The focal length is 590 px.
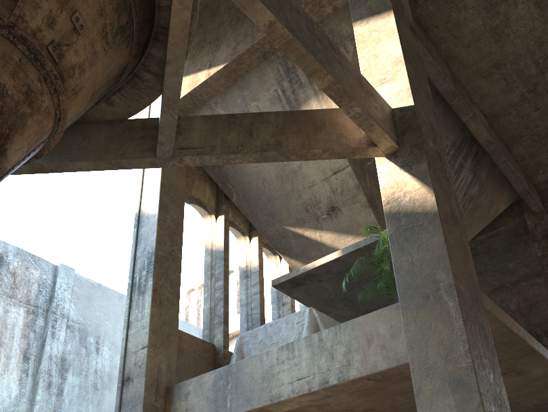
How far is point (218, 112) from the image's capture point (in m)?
11.1

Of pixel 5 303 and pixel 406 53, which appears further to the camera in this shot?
pixel 5 303

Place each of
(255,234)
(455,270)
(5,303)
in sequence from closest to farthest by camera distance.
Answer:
(455,270) < (255,234) < (5,303)

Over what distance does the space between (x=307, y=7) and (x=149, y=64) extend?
3.92 metres

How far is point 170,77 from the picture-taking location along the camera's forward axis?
19.8ft

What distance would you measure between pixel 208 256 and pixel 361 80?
42850 mm

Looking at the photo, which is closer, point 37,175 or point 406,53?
point 406,53

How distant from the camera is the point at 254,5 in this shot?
546 centimetres

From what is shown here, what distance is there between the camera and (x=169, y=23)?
5848 mm

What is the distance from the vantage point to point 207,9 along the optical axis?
1205 centimetres

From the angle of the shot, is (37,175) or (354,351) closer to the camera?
(354,351)

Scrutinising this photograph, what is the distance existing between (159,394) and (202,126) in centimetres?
380

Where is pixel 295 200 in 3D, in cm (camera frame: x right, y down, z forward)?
(38, -9, 1058)

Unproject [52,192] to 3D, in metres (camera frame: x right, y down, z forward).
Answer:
(-9.60, -0.59, 25.81)

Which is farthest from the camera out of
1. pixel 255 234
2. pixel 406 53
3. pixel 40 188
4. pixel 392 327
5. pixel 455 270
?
pixel 40 188

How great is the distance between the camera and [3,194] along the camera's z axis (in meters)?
24.1

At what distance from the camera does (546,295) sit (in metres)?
16.7

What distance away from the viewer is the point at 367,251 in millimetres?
9582

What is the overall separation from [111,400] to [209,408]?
152ft

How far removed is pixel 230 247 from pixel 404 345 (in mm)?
57314

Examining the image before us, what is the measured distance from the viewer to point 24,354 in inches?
1787

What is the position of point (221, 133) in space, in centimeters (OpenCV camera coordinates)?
(-62, -85, 716)

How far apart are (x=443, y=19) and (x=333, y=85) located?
15.6ft
